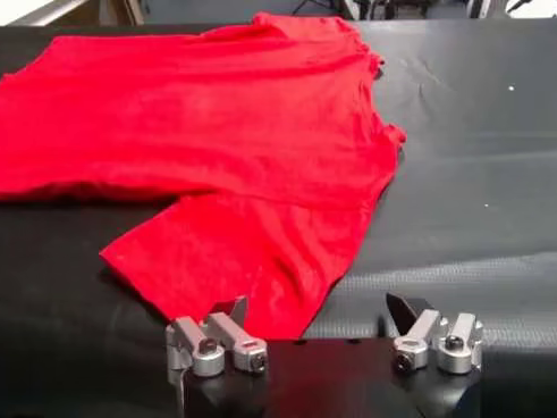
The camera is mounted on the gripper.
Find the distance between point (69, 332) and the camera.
23.6cm
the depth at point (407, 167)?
31.8cm
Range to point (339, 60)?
44.7cm
